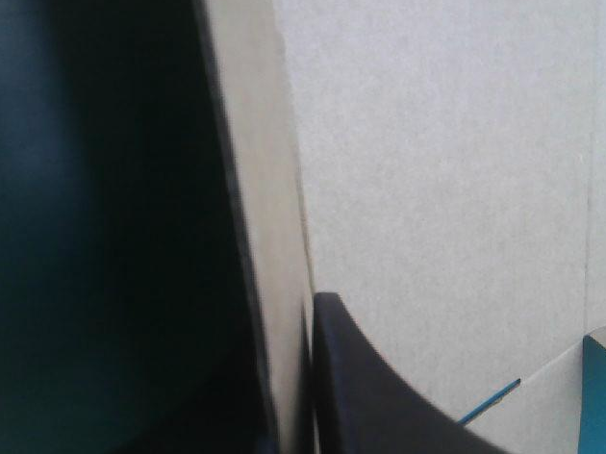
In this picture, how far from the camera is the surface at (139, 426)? About 140 millimeters.
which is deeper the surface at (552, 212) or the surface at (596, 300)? The surface at (596, 300).
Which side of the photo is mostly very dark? The left side is mostly very dark.
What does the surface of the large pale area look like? Finely speckled
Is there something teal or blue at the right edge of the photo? Yes, part of a teal-blue object shows at the lower right edge.
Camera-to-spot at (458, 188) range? About 204 millimeters.
